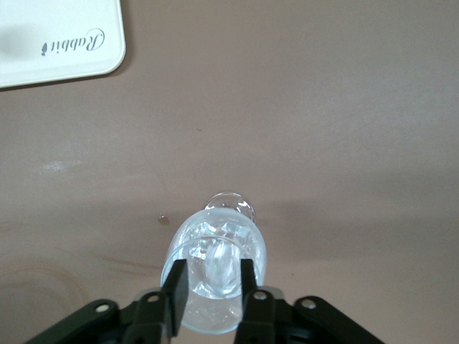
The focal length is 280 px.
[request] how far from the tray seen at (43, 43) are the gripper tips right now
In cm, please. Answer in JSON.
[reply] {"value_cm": 39.1}
